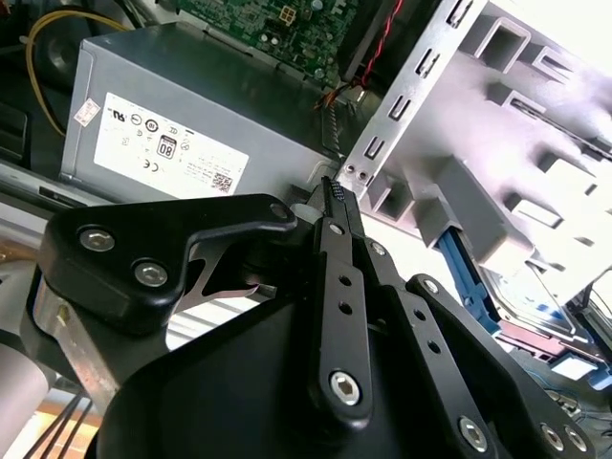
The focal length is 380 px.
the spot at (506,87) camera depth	0.31 metres
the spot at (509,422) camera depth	0.08 metres
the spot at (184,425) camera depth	0.05 metres
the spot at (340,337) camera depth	0.07 metres
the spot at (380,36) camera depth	0.17 metres
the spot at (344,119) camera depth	0.28 metres
